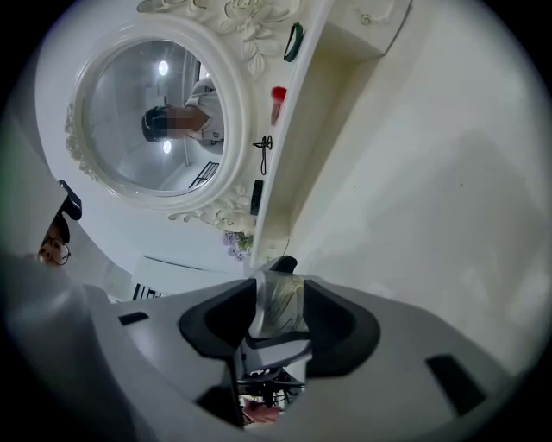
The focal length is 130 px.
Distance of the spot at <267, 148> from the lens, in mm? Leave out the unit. 231
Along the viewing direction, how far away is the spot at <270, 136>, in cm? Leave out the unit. 22.3
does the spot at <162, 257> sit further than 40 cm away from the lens Yes
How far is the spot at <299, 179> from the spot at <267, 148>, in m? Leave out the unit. 0.105
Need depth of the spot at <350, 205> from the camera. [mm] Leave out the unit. 134
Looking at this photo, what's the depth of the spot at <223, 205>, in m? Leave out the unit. 0.367
